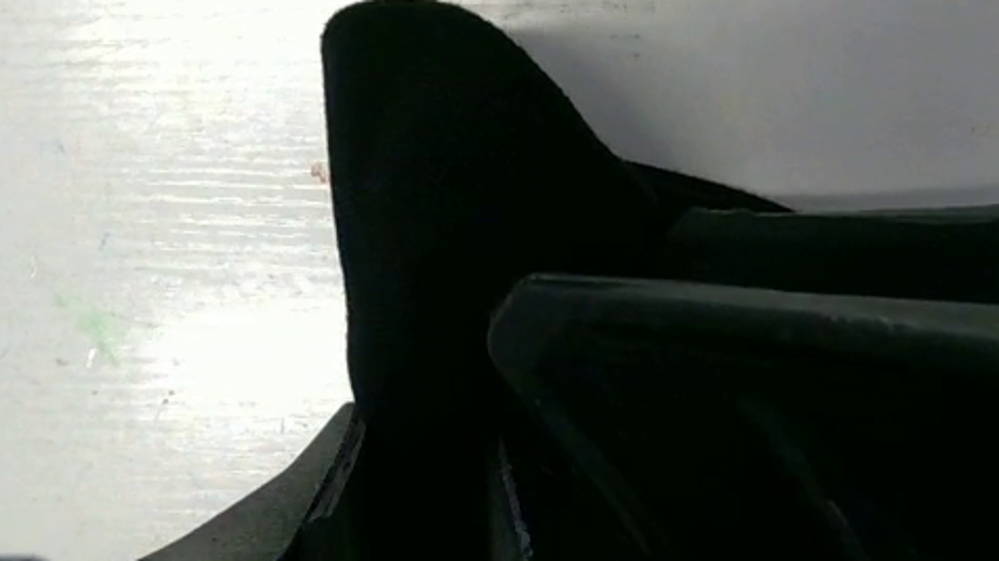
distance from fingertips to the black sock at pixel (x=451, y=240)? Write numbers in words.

Four centimetres

